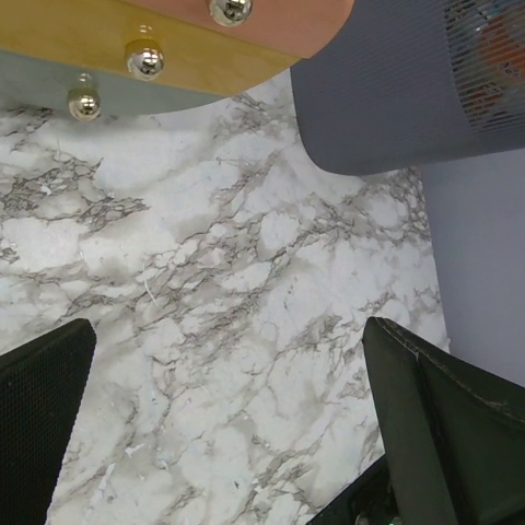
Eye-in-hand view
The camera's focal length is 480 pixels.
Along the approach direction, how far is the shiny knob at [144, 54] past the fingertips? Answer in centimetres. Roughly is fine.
18 cm.
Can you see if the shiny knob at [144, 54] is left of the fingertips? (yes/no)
Yes.
